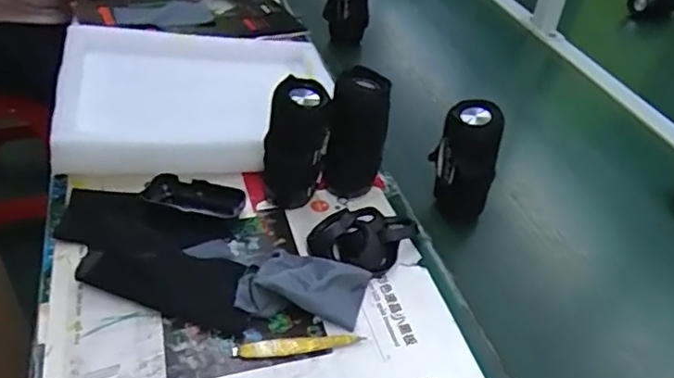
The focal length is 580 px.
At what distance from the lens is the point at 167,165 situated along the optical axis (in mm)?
694

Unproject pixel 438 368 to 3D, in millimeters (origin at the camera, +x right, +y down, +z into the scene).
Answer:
(94, 166, 526)

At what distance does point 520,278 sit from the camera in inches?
29.30

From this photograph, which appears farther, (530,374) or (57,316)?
(530,374)

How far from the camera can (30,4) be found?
1304 mm

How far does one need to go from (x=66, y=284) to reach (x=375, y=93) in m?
0.37

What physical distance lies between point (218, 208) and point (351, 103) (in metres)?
0.19

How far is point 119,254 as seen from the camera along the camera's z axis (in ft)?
1.99

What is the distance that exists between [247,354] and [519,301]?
0.41m

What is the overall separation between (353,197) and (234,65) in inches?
14.73

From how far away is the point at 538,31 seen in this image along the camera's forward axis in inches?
48.34

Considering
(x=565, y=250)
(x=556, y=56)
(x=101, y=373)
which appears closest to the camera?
(x=101, y=373)

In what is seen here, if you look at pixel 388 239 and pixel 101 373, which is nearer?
pixel 101 373

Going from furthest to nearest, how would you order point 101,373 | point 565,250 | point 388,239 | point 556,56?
point 556,56 > point 565,250 > point 388,239 > point 101,373

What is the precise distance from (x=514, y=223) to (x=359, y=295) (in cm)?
23.4

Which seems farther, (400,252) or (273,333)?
(400,252)

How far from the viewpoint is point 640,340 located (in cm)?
82.9

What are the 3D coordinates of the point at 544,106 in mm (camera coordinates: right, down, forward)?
(438, -175, 1194)

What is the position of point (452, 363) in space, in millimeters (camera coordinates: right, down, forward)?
(108, 163, 530)

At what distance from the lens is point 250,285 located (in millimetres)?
551

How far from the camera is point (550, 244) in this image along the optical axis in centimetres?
71.5

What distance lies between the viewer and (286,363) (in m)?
0.53

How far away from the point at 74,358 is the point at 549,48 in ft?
3.44
